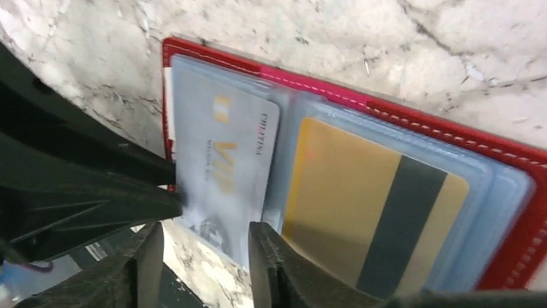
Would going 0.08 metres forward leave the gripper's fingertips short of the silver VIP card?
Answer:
No
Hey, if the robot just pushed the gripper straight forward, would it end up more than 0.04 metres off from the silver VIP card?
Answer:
No
